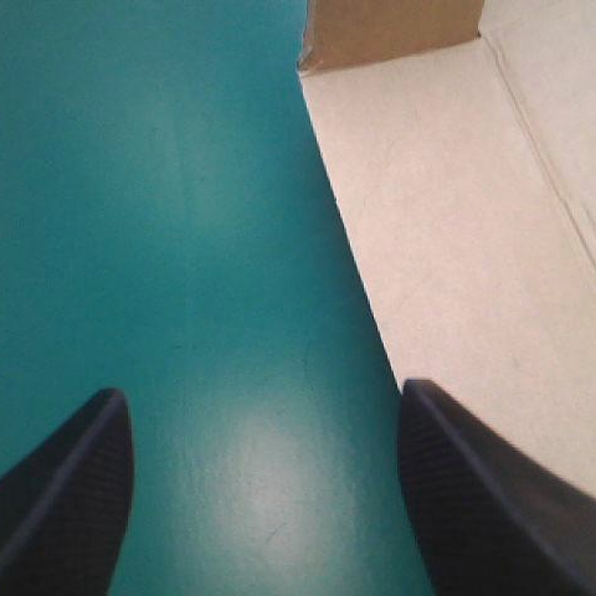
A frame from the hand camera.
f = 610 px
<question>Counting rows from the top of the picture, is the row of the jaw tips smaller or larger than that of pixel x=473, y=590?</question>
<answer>Smaller</answer>
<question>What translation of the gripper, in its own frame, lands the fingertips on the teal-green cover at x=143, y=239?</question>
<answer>Left by 0.068 meters, down by 0.042 meters, forward by 0.250 meters</answer>
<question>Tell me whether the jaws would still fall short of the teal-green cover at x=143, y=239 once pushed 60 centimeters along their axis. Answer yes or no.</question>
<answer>No</answer>
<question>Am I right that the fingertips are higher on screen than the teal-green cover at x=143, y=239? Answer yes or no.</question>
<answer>No</answer>
